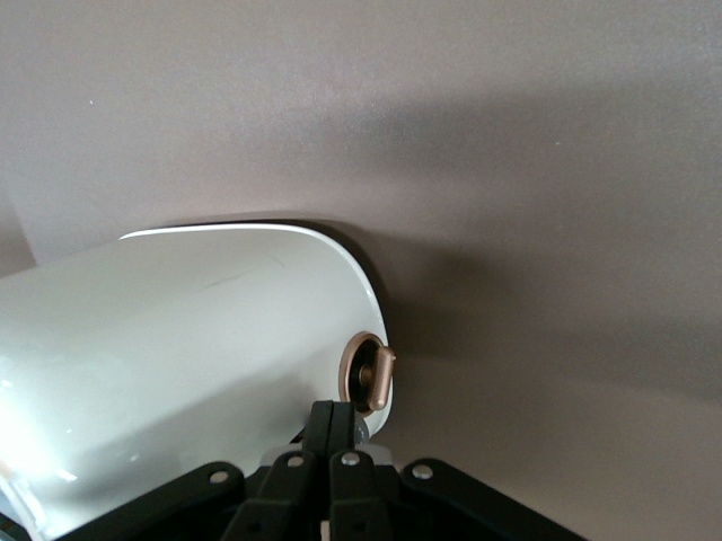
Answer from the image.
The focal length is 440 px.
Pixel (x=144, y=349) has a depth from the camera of 13.8 centimetres.
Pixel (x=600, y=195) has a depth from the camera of 17.0 centimetres.
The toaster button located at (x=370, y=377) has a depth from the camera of 20.2 centimetres.
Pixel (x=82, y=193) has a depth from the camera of 34.1 centimetres.
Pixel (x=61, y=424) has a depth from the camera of 11.7 centimetres.
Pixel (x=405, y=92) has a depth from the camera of 19.3 centimetres.
